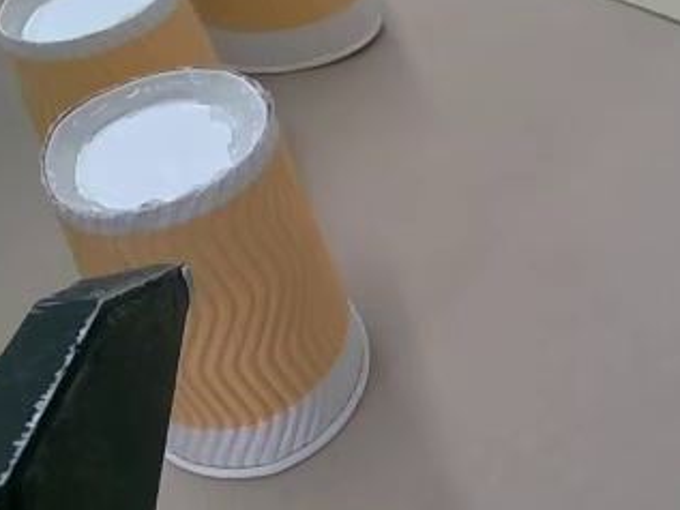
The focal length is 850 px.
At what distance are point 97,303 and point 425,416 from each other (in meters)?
0.17

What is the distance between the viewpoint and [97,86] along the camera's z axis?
0.779 ft

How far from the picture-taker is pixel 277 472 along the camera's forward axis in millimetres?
231

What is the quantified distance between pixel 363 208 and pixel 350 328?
74 mm

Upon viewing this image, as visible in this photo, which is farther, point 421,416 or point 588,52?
point 588,52

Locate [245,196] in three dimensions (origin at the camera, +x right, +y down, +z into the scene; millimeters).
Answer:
(-20, -12, 179)

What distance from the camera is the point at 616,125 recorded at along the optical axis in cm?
30.7

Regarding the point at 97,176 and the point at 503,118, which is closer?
the point at 97,176

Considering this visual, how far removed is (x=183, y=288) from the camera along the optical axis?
0.10 m

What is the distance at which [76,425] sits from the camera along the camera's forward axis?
0.221ft

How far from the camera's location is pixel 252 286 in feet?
0.62

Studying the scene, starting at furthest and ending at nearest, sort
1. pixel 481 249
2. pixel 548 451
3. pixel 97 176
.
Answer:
pixel 481 249, pixel 548 451, pixel 97 176

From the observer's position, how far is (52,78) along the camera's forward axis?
0.781ft

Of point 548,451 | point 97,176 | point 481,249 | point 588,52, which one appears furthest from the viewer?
point 588,52

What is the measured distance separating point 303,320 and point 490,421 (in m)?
0.06

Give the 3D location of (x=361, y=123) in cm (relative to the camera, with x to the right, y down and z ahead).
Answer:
(0.9, -5.2, 33.2)

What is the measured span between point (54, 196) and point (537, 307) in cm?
14.3

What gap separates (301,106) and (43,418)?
29.2 cm

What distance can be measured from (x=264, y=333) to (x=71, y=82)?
0.312 feet

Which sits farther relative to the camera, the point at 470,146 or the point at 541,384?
the point at 470,146

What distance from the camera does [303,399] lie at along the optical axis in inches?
8.58

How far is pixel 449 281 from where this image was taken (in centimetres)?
26.7

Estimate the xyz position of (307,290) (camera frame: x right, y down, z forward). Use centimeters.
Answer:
(-0.8, 0.8, 20.3)
